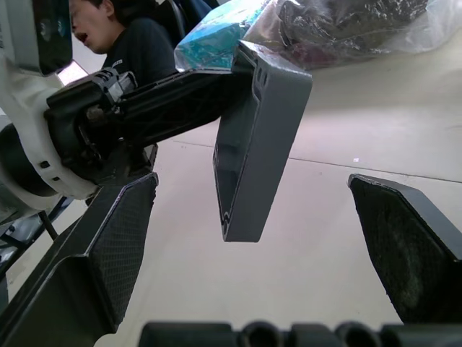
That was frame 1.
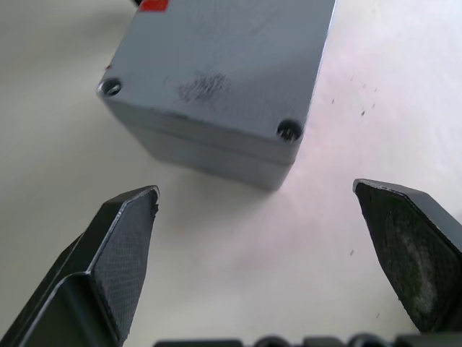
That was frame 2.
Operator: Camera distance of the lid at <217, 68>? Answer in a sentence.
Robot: The lid at <217, 68> sits about 9.5 centimeters away.
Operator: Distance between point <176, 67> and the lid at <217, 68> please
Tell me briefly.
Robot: Approximately 1.4 centimeters.
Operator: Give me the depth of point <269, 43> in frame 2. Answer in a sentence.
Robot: Point <269, 43> in frame 2 sits about 9.7 centimeters away.
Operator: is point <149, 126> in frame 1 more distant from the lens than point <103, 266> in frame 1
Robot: yes
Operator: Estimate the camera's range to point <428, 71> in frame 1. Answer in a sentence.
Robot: That's 28.6 centimeters.
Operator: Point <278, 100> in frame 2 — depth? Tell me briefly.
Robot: Depth: 9.0 centimeters.
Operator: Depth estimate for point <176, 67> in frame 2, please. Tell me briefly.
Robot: Approximately 9.6 centimeters.
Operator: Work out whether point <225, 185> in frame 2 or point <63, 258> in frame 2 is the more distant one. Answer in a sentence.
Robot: Point <225, 185> in frame 2 is further away.
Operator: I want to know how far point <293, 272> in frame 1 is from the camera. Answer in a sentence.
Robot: That's 22.9 centimeters.
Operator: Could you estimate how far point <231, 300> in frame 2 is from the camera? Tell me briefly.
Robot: Estimated at 12.1 centimeters.
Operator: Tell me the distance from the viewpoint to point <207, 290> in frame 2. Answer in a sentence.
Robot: That's 12.2 centimeters.
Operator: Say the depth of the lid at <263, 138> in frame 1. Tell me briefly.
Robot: 10.8 centimeters or so.
